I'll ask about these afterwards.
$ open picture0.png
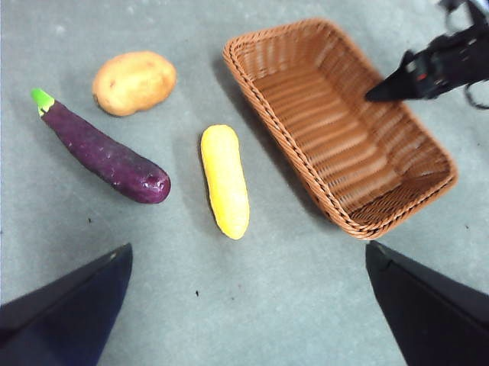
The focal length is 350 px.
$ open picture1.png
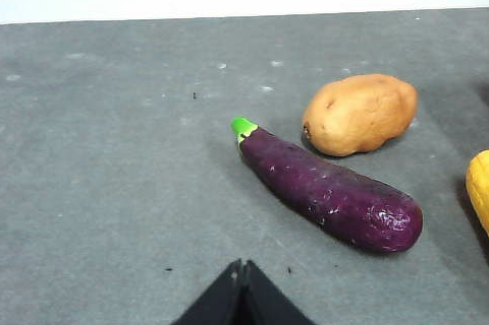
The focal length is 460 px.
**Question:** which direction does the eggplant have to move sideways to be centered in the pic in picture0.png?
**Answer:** right

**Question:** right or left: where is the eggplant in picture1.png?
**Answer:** right

